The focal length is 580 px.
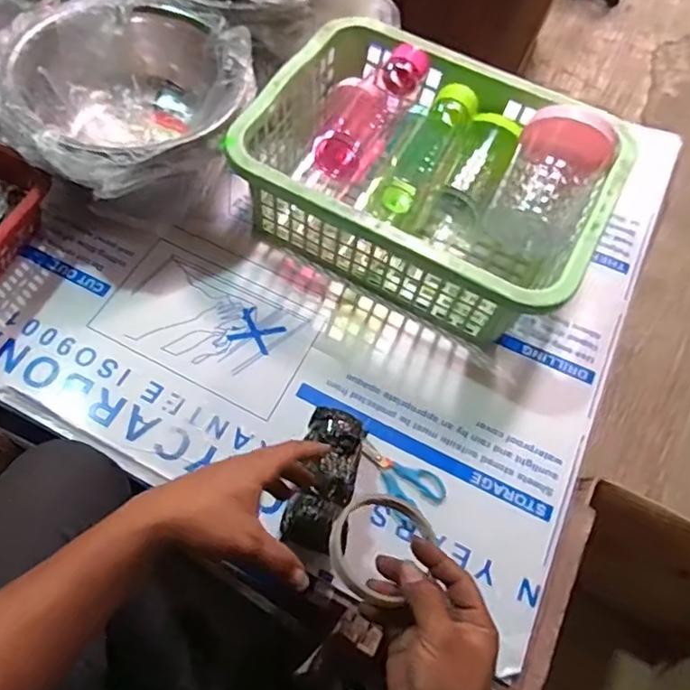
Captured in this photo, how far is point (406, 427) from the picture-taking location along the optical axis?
0.662 meters

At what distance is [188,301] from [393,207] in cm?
26.5

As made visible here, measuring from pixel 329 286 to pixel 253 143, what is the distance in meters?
0.193

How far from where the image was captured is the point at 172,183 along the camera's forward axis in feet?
2.165

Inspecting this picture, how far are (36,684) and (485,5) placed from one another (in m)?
1.473

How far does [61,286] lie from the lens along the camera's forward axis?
0.669 metres

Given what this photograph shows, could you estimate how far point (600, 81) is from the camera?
1703 millimetres

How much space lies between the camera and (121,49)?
2.393ft

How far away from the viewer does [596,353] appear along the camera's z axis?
74.1cm

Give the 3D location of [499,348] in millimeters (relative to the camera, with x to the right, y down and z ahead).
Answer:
(180, 6, 720)

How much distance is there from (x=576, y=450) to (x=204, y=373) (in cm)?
42.8

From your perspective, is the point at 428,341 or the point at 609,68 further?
the point at 609,68

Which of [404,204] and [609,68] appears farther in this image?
[609,68]

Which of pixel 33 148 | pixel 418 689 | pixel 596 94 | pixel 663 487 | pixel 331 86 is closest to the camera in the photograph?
pixel 418 689

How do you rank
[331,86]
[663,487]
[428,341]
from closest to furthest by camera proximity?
[428,341]
[331,86]
[663,487]

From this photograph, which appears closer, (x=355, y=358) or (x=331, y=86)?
(x=355, y=358)

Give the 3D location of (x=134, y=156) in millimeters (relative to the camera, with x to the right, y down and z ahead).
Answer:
(-227, -199, 599)

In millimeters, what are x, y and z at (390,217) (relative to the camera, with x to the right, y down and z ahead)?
(46, -142, 667)

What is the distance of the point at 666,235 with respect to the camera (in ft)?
4.826

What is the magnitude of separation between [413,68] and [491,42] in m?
0.810

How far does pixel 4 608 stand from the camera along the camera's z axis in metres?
0.309

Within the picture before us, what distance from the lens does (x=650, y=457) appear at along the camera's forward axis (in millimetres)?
1237

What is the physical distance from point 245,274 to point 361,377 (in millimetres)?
198
